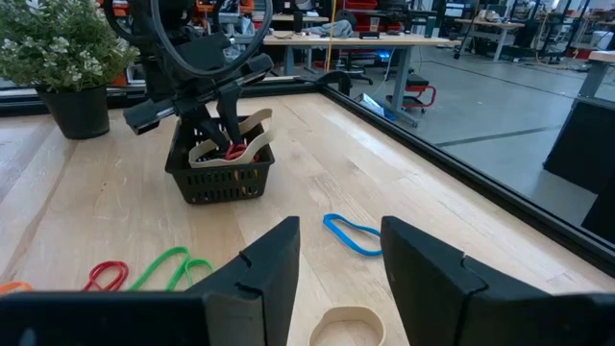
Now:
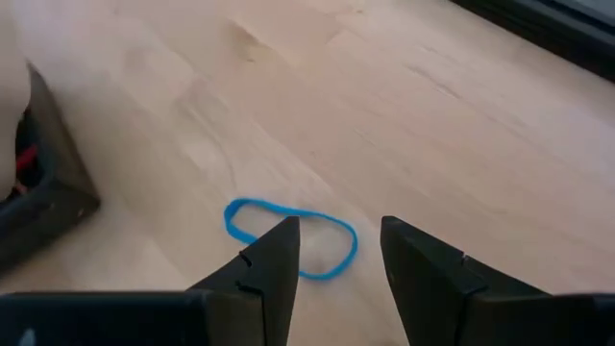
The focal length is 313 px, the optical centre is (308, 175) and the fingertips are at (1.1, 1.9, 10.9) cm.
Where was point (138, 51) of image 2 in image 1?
[298, 154]
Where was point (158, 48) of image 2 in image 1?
[308, 157]
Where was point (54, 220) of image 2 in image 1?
[249, 185]
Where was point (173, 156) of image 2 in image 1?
[303, 193]
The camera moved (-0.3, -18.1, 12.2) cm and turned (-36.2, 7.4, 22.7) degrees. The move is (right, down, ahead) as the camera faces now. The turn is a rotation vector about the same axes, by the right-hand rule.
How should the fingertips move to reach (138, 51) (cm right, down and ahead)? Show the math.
Same point in image 1: (298, 154)
Lens distortion: small
Corrected for the turn = (298, 154) rotated by (36.2, -7.4, -22.7) degrees = (190, -66)
Parallax in y = -66 - 51 = -117 px
Pixels from centre = -66 - 175 = -241 px
Depth = (focal length * move down - pixels from centre * move ahead) / parallax = (313 * (-18.1) - (-241) * 12.2) / (-117) = (-5665.3 - (-2940.2)) / (-117) = -2725.1 / (-117) = 23.3 cm
Right of the camera: about -12.8 cm
Down from the camera: about -9.3 cm
Offset = (right, down, depth) - fingertips = (-12.8, -9.3, 23.3) - (1.1, 1.9, 10.9) = (-13.9, -11.2, 12.4) cm
Between the fingers? no
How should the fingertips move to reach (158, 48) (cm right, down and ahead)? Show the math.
Same point in image 1: (308, 157)
Lens distortion: small
Corrected for the turn = (308, 157) rotated by (36.2, -7.4, -22.7) degrees = (204, -66)
Parallax in y = -66 - 48 = -114 px
Pixels from centre = -66 - 175 = -241 px
Depth = (focal length * move down - pixels from centre * move ahead) / parallax = (313 * (-18.1) - (-241) * 12.2) / (-114) = (-5665.3 - (-2940.2)) / (-114) = -2725.1 / (-114) = 23.9 cm
Right of the camera: about -11.6 cm
Down from the camera: about -9.8 cm
Offset = (right, down, depth) - fingertips = (-11.6, -9.8, 23.9) - (1.1, 1.9, 10.9) = (-12.7, -11.7, 13.0) cm
Between the fingers? no
